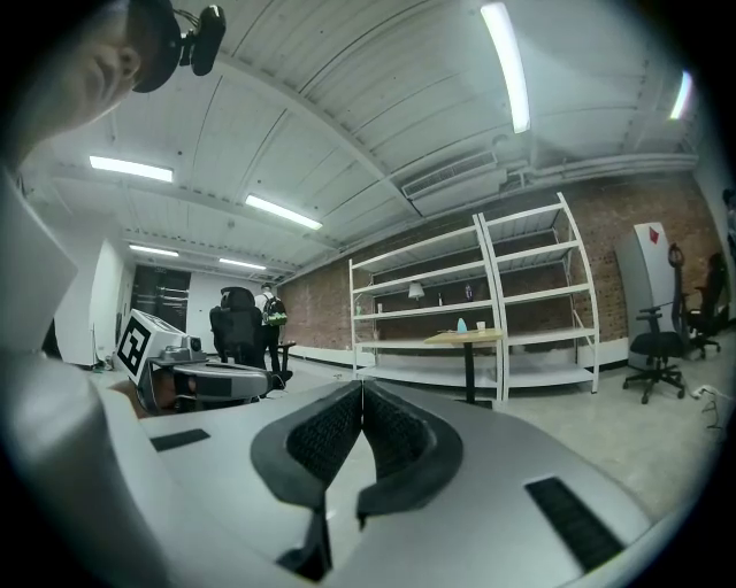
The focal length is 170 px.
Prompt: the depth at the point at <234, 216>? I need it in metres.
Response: 2.526 metres

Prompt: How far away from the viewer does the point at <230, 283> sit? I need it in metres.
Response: 4.899 metres

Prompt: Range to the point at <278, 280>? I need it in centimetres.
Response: 577.3 centimetres

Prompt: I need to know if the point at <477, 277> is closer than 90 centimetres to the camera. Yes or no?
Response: No

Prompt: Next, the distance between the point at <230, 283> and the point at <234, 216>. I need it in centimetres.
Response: 330.7 centimetres

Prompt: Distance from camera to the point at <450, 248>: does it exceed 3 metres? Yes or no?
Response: No

